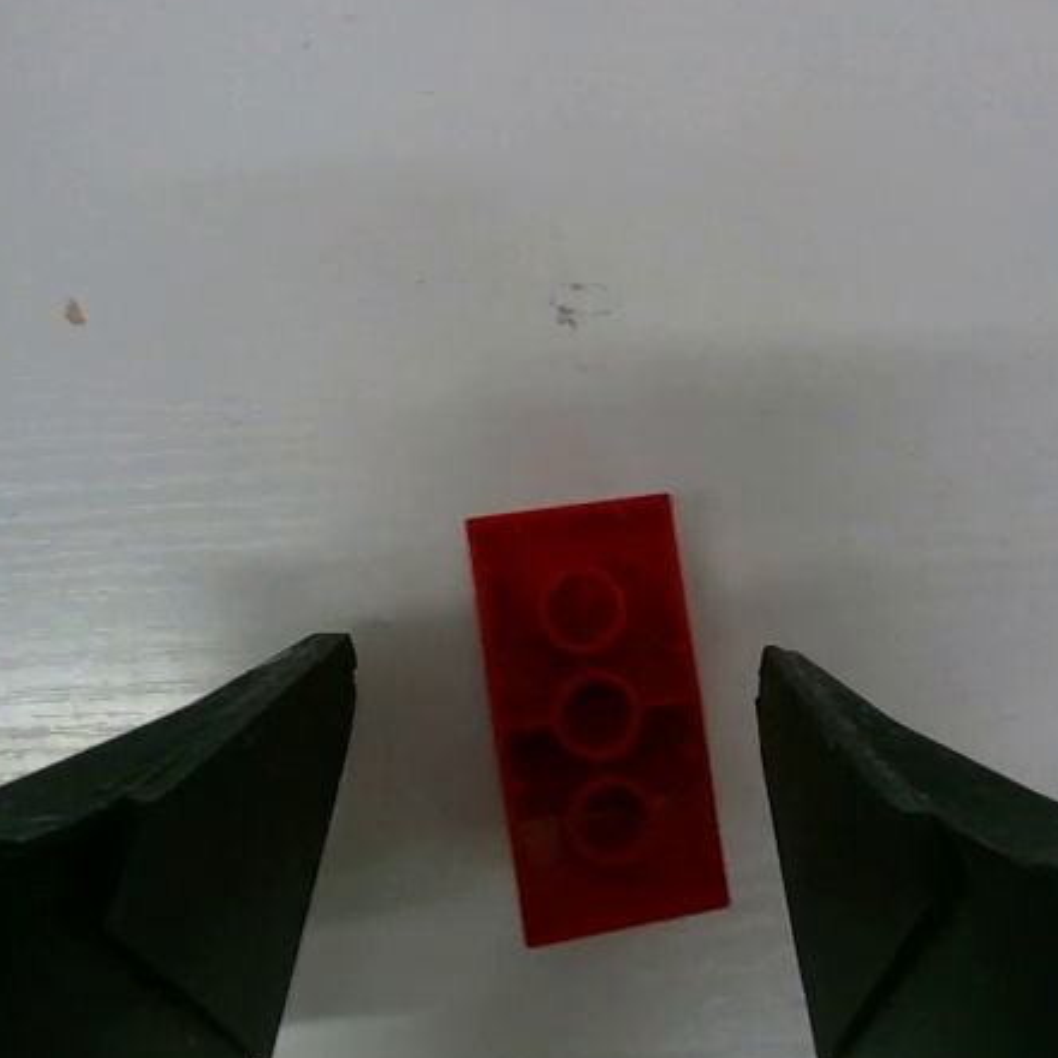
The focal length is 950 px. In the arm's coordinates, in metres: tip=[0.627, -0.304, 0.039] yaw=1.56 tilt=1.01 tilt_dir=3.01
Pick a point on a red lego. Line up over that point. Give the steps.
Red lego: pixel (579, 586)
Going straight down, the gripper lands at: (549, 665)
Offset right in the image ≈ 0.003 m
Offset up in the image ≈ 0.012 m
Image right, in the arm's axes = (cos(yaw), sin(yaw)) = (cos(1.56), sin(1.56)) = (0.011, 1.000)
Image up, in the arm's axes = (-sin(yaw), cos(yaw)) = (-1.000, 0.011)
Move = offset right · image right + offset up · image up = 0.003 · (0.011, 1.000) + 0.012 · (-1.000, 0.011) = (-0.012, 0.003) m
Target = tip + move = (0.627, -0.304) + (-0.012, 0.003) = (0.615, -0.301) m
Length of the move = √((-0.012)² + 0.003²) = 0.012 m
Lined up before moving (within 0.02 m)? 0.012 < 0.02, so yes
